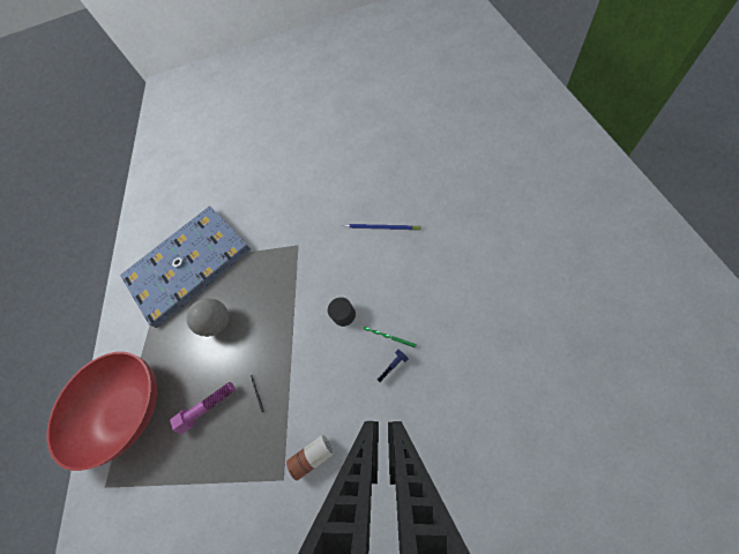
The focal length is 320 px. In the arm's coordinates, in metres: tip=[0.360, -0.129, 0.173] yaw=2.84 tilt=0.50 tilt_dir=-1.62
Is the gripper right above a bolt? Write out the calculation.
Bolt: pixel (394, 364)
Where the gripper would land: (412, 434)
Gap right in the image ≈ -0.019 m
Gap up in the image ≈ 0.081 m
Image right, in the arm's axes = (cos(yaw), sin(yaw)) = (cos(2.84), sin(2.84)) = (-0.955, 0.297)
Image up, in the arm's axes = (-sin(yaw), cos(yaw)) = (-0.297, -0.955)
Move = gap right × image right + gap up × image up = -0.019 × (-0.955, 0.297) + 0.081 × (-0.297, -0.955) = (-0.006, -0.083) m
Target = tip + move = (0.360, -0.129) + (-0.006, -0.083) = (0.354, -0.212) m
Length of the move = √((-0.006)² + (-0.083)²) = 0.083 m
Lined up (within 0.02 m)? 0.083 ≥ 0.02, so no
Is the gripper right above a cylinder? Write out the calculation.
Cylinder: pixel (341, 312)
Where the gripper would land: (412, 434)
Gap right in the image ≈ -0.090 m
Gap up in the image ≈ 0.150 m
Image right, in the arm's axes = (cos(yaw), sin(yaw)) = (cos(2.84), sin(2.84)) = (-0.955, 0.297)
Image up, in the arm's axes = (-sin(yaw), cos(yaw)) = (-0.297, -0.955)
Move = gap right × image right + gap up × image up = -0.090 × (-0.955, 0.297) + 0.150 × (-0.297, -0.955) = (0.041, -0.170) m
Target = tip + move = (0.360, -0.129) + (0.041, -0.170) = (0.401, -0.299) m
Length of the move = √(0.041² + (-0.170)²) = 0.175 m
Lined up (within 0.02 m)? 0.175 ≥ 0.02, so no
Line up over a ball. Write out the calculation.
Ball: pixel (207, 317)
Where the gripper would land: (412, 434)
Gap right in the image ≈ -0.278 m
Gap up in the image ≈ 0.143 m
Image right, in the arm's axes = (cos(yaw), sin(yaw)) = (cos(2.84), sin(2.84)) = (-0.955, 0.297)
Image up, in the arm's axes = (-sin(yaw), cos(yaw)) = (-0.297, -0.955)
Move = gap right × image right + gap up × image up = -0.278 × (-0.955, 0.297) + 0.143 × (-0.297, -0.955) = (0.223, -0.219) m
Target = tip + move = (0.360, -0.129) + (0.223, -0.219) = (0.583, -0.348) m
Length of the move = √(0.223² + (-0.219)²) = 0.313 m
Lined up already (within 0.02 m)? 0.313 ≥ 0.02, so no
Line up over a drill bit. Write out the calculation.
Drill bit: pixel (393, 338)
Where the gripper would land: (412, 434)
Gap right in the image ≈ -0.020 m
Gap up in the image ≈ 0.116 m
Image right, in the arm's axes = (cos(yaw), sin(yaw)) = (cos(2.84), sin(2.84)) = (-0.955, 0.297)
Image up, in the arm's axes = (-sin(yaw), cos(yaw)) = (-0.297, -0.955)
Move = gap right × image right + gap up × image up = -0.020 × (-0.955, 0.297) + 0.116 × (-0.297, -0.955) = (-0.015, -0.117) m
Target = tip + move = (0.360, -0.129) + (-0.015, -0.117) = (0.345, -0.246) m
Length of the move = √((-0.015)² + (-0.117)²) = 0.118 m
Lined up already (within 0.02 m)? 0.118 ≥ 0.02, so no
